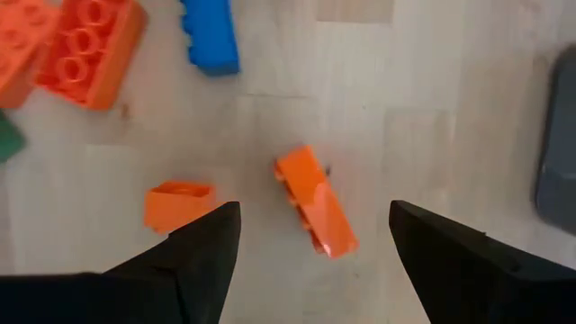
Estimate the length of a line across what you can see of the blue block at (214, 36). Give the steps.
Actual size ≈ 2.2 cm
Edges: (190, 40), (234, 33)
Apparent size = √((234 − 190)² + (40 − 33)²) = 45 px
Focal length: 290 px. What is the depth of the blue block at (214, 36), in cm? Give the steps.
Depth = focal length × actual size / apparent size = 290 × 2.2 / 45 = 14.2 cm
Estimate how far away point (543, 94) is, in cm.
18.8
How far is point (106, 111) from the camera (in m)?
0.18
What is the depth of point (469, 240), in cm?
7.2
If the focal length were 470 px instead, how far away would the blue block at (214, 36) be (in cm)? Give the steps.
Depth = focal length × actual size / apparent size = 470 × 2.2 / 45 = 23.0 cm
